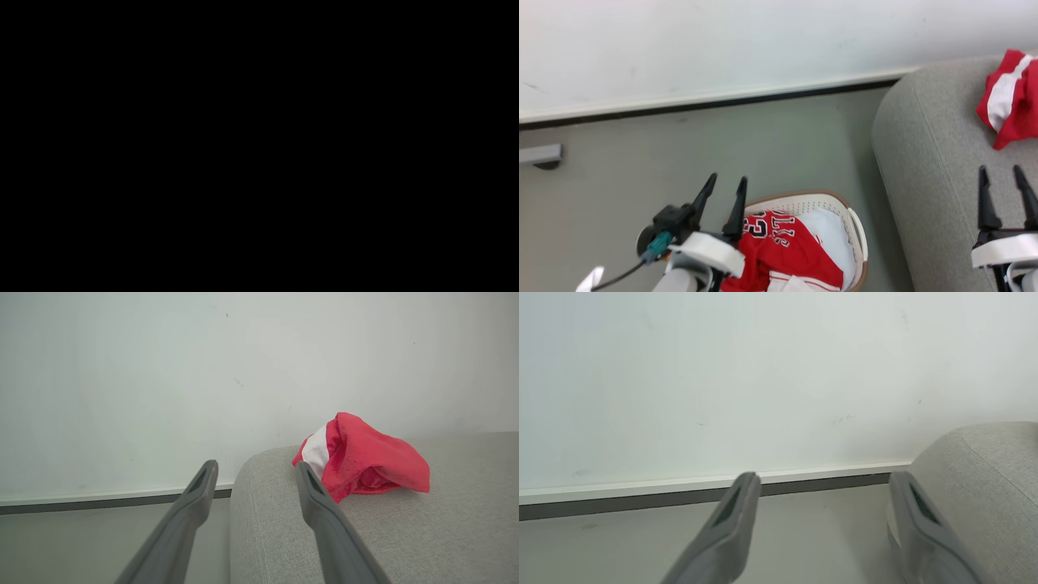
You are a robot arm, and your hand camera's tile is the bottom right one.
depth order point [647, 398] vs the seat at [1022, 521] - farther: Point [647, 398].
Distance (point [647, 398], the pale wall at [723, 334]): 16.5 cm.
range to the pale wall at [723, 334]: 54.5 cm.
